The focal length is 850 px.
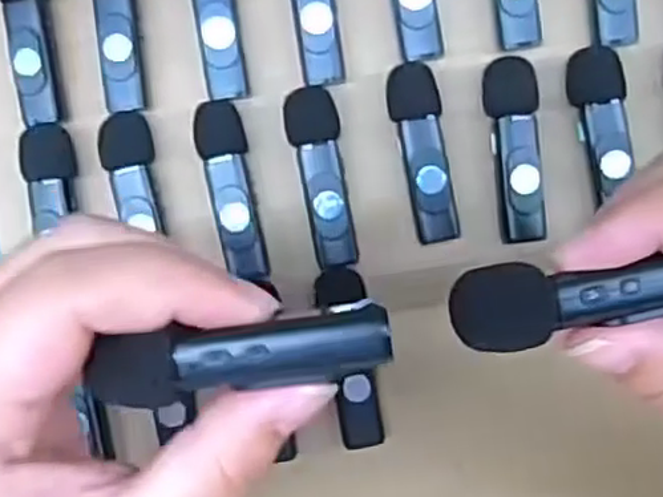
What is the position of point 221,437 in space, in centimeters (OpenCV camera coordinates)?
(-2.2, 3.8, 17.1)

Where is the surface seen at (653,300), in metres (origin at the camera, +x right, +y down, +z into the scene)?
(0.069, 0.011, 0.184)

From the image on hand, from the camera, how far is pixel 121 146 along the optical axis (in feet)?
1.001

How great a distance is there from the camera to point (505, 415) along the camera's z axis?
12.78 inches

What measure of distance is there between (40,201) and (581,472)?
0.221m

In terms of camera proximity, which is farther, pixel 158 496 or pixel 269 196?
pixel 269 196

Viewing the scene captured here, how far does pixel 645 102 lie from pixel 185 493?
0.227 m

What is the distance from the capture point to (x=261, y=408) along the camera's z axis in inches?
6.77

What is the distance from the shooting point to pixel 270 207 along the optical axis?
1.028ft

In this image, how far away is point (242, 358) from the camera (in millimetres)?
170

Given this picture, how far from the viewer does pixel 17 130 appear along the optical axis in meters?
0.305

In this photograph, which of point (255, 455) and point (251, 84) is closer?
point (255, 455)

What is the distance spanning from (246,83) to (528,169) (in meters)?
0.106

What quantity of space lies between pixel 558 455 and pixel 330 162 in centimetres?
13.8

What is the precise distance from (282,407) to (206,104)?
16.1 centimetres

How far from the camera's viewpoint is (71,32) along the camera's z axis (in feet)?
1.030

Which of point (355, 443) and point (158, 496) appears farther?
point (355, 443)

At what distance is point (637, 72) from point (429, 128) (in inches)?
3.13

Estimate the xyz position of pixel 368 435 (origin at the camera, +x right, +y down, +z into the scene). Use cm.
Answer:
(1.3, 6.8, 30.7)

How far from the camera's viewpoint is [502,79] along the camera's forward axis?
0.305 m

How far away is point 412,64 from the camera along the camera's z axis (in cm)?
30.4
